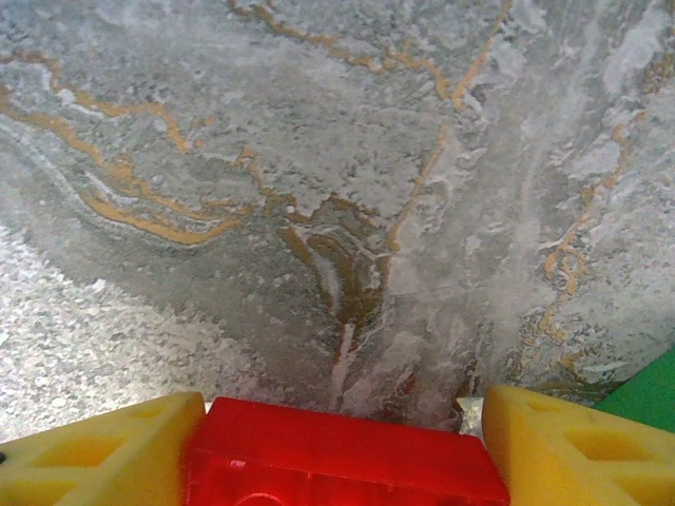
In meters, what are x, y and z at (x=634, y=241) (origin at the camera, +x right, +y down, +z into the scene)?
(0.068, -0.003, 0.093)

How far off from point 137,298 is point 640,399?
0.119 metres

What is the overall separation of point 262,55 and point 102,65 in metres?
0.033

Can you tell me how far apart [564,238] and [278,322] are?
68 millimetres

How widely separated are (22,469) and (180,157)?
0.061 m

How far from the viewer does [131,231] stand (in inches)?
3.64

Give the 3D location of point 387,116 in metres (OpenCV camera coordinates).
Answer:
(0.010, -0.029, 0.088)

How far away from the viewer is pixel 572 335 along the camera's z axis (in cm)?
9.8

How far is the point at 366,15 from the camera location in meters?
0.084

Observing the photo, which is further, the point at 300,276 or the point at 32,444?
the point at 300,276

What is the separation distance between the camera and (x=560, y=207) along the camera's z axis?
92mm

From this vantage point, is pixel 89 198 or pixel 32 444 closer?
pixel 32 444

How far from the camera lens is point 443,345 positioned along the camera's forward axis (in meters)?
0.098

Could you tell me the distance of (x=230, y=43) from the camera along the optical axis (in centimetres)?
8.5

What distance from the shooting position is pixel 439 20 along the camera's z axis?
84 mm

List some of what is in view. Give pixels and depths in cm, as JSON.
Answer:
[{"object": "red brick", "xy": [338, 459], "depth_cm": 8.1}, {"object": "green brick", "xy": [643, 395], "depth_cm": 9.4}]

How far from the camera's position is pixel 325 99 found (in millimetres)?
87
